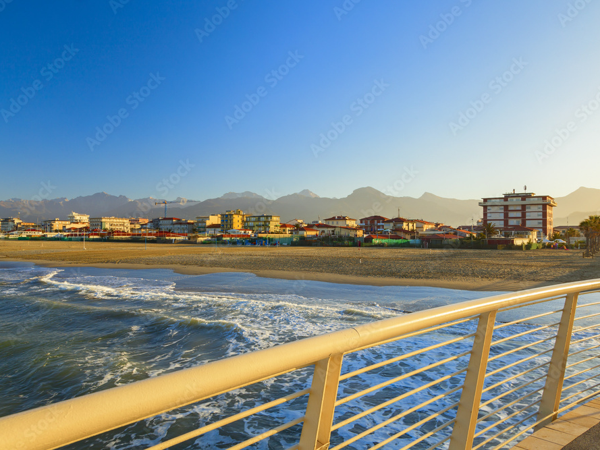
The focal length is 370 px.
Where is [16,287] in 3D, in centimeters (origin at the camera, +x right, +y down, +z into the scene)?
(-1224, 269, 1605)

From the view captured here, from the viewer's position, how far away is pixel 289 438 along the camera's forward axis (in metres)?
4.53

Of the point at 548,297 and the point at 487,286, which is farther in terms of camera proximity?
the point at 487,286

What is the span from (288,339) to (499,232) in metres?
81.9

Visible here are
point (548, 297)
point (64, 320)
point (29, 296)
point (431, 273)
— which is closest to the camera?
point (548, 297)

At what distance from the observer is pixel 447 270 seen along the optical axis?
22.4 meters

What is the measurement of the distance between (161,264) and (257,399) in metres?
24.2

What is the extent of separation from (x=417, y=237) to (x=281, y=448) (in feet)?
247

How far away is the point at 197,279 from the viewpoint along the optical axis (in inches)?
743

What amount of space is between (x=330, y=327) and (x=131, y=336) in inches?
178

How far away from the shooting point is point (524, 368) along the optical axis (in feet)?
19.7

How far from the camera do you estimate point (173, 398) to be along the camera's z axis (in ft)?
2.95

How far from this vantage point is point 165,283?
57.8ft

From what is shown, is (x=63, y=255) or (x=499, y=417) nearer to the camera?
(x=499, y=417)

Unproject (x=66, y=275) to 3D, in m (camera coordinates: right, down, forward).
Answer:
(-13.18, 2.87, 20.95)

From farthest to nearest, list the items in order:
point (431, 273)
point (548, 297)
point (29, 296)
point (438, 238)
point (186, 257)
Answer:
point (438, 238), point (186, 257), point (431, 273), point (29, 296), point (548, 297)

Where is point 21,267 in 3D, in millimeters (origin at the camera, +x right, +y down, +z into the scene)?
(-19700, 3031, 26335)

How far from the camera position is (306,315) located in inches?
397

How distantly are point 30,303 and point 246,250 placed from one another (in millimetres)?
34105

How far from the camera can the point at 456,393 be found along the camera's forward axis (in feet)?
16.8

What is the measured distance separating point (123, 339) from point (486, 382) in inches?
283

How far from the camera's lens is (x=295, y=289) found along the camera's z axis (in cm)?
1537

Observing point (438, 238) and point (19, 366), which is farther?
point (438, 238)
